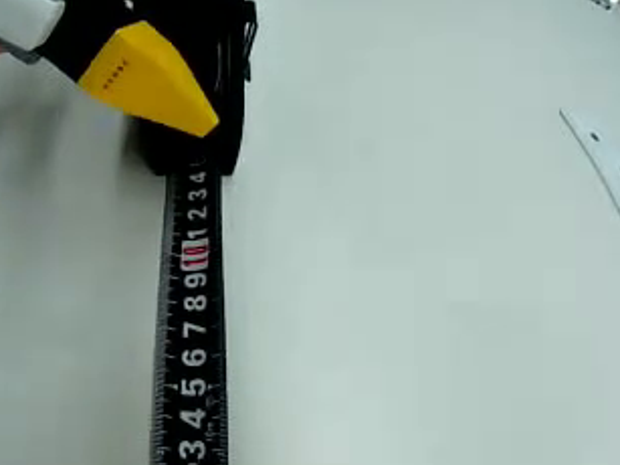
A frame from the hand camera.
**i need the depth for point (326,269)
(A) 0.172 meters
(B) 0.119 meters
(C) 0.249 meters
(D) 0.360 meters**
(A) 0.172 meters

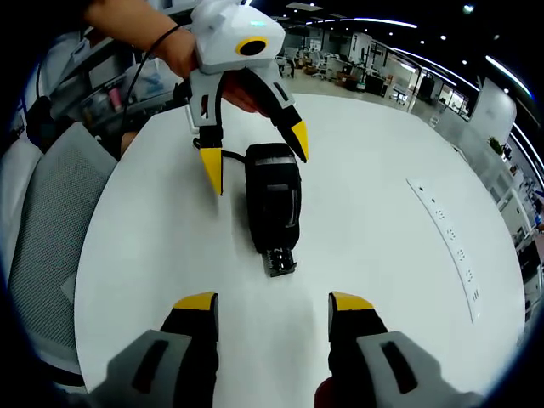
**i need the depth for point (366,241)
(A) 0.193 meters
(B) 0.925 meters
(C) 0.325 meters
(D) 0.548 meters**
(A) 0.193 meters

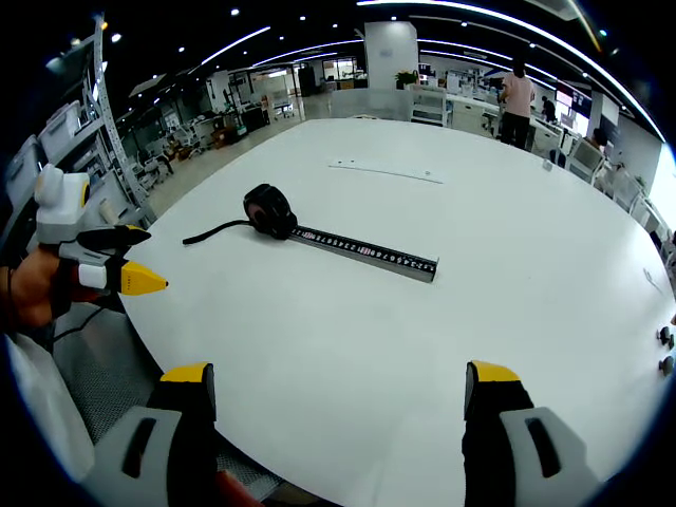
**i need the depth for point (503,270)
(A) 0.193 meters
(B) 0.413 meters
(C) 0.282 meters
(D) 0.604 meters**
(C) 0.282 meters

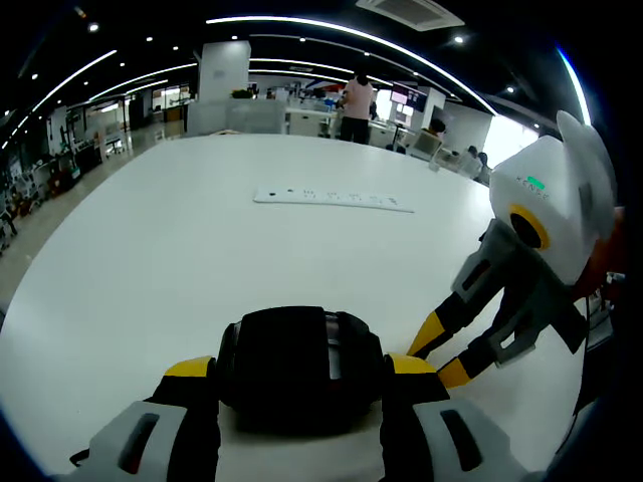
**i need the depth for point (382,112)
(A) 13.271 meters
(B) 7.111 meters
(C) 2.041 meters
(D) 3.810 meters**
(D) 3.810 meters

